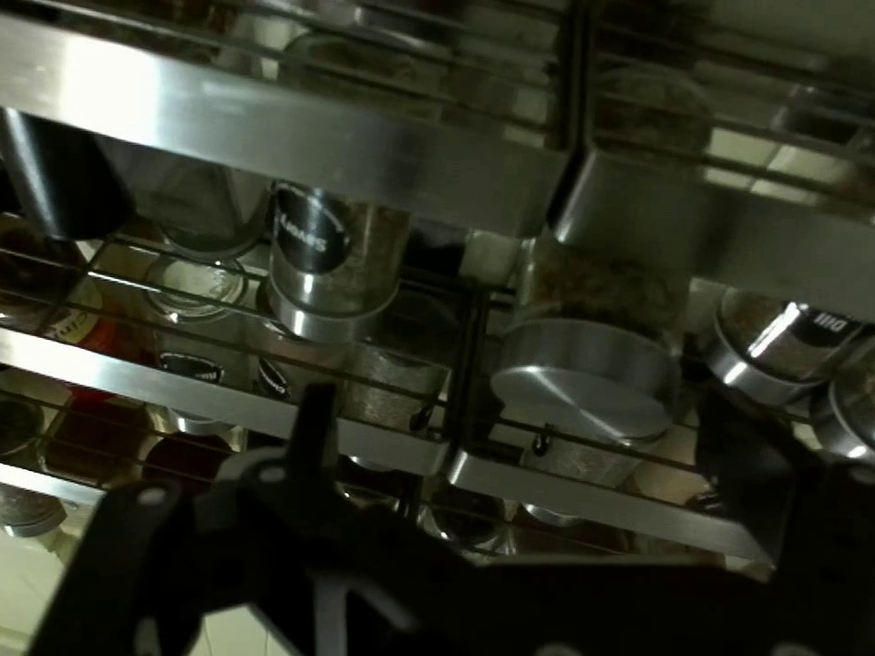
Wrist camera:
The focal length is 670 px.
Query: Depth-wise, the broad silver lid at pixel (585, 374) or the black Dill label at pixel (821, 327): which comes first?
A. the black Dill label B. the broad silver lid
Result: B
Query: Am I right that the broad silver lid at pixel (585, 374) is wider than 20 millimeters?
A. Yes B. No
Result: A
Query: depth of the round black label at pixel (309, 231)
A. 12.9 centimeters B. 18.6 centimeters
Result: B
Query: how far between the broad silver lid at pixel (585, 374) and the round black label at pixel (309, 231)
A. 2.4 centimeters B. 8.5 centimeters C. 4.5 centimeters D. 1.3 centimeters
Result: B
